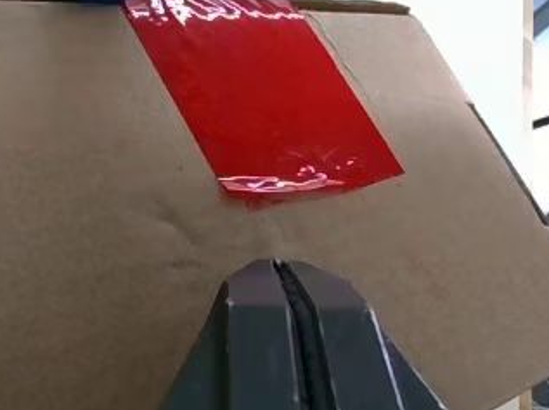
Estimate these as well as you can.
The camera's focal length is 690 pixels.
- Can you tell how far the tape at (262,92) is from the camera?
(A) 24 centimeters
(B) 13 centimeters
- B
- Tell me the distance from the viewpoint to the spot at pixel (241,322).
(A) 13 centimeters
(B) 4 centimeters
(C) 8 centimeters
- C
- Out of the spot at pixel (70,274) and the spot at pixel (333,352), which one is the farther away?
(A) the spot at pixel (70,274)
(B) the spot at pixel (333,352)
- A
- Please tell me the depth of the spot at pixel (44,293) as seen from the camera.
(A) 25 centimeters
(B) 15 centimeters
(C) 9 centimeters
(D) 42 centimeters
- C
